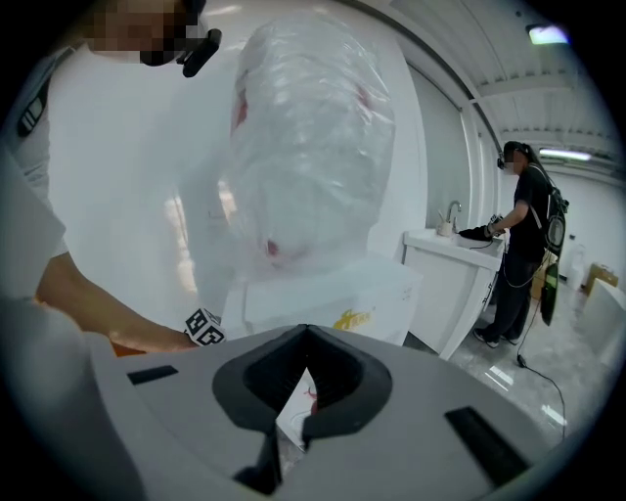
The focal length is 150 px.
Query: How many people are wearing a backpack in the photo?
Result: One person
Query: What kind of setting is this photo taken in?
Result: It is an indoor room with white walls, ceiling lights and a shiny grey floor.
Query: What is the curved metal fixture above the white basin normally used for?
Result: It is a faucet, used for running water into the sink.
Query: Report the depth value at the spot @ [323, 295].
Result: It's about 16.5 centimeters away.
